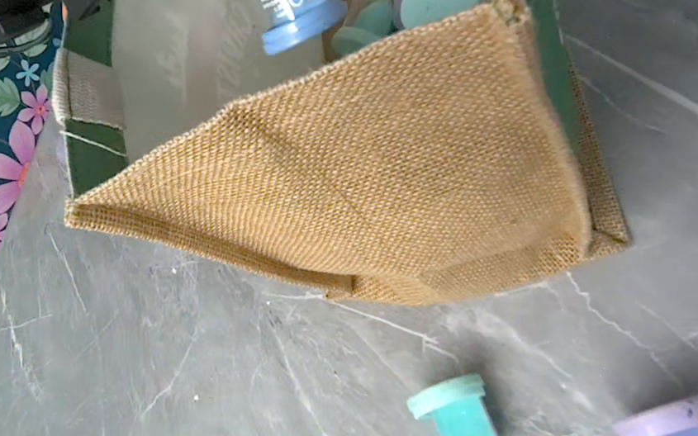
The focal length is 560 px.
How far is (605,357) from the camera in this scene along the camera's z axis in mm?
343

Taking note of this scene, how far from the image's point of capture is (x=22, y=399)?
0.531 meters

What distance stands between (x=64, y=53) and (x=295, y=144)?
0.129m

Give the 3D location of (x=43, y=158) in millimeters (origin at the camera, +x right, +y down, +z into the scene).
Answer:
(-378, -68, 622)

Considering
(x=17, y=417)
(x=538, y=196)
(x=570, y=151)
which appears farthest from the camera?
(x=17, y=417)

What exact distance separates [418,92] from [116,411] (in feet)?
1.370

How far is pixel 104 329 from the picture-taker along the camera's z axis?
505 mm

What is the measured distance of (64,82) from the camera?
234 millimetres

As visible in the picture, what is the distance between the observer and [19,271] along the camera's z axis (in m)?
0.589

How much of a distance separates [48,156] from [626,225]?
0.586 m

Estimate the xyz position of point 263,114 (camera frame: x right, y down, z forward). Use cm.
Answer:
(-3.0, -3.3, 18.6)

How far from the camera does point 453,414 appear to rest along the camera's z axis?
33.7cm

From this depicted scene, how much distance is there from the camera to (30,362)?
0.541 metres

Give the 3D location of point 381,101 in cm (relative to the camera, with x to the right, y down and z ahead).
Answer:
(0.9, -3.7, 19.1)

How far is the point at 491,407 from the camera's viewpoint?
0.359 m

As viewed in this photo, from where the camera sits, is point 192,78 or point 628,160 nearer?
point 192,78

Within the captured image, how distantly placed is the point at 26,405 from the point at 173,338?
0.680 feet

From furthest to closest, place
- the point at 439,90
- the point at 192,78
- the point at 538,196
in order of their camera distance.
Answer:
the point at 192,78 > the point at 538,196 > the point at 439,90

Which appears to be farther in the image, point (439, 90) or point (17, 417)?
point (17, 417)

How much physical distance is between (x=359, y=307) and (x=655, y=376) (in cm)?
16.3

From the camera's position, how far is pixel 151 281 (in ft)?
1.619

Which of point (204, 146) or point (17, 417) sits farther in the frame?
point (17, 417)

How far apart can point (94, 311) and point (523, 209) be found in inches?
16.37
